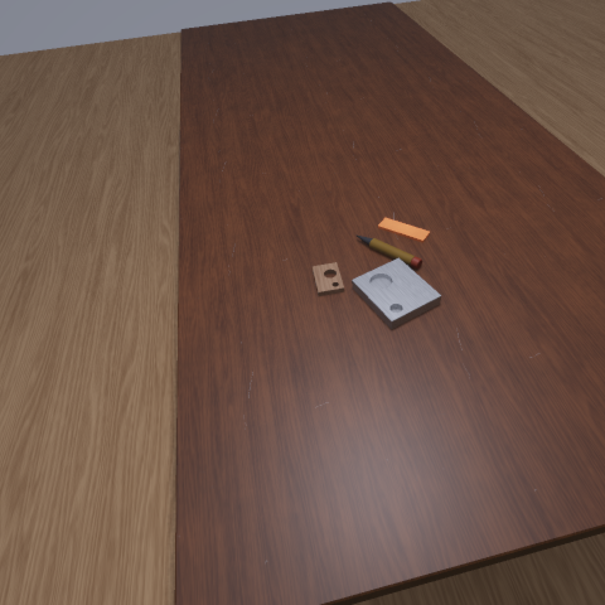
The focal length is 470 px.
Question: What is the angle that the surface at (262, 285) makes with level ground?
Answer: roughly 0 degrees

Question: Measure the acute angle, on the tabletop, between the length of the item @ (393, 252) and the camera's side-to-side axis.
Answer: roughly 43 degrees

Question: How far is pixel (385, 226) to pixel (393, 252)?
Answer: roughly 3.5 in

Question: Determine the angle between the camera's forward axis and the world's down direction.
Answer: roughly 45 degrees

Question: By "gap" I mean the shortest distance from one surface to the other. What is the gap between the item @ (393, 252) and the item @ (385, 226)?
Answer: roughly 1.7 in

